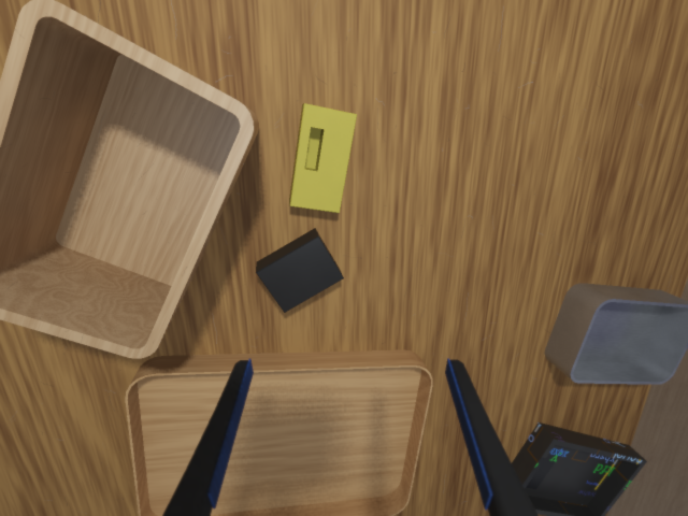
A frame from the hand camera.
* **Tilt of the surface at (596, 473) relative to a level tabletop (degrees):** 0°
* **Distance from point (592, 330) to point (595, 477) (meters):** 0.206m
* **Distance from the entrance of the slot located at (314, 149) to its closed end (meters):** 0.015m
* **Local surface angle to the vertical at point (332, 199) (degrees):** 90°
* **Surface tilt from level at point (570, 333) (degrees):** 90°
